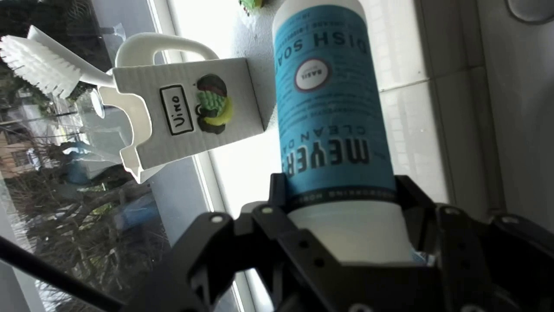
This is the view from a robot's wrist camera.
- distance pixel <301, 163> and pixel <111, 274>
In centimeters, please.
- 60.2 centimeters
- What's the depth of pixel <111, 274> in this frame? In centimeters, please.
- 60.2 centimeters
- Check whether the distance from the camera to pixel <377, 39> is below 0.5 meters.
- Yes
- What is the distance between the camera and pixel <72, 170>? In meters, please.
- 0.602 meters
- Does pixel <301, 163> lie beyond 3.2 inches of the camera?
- Yes
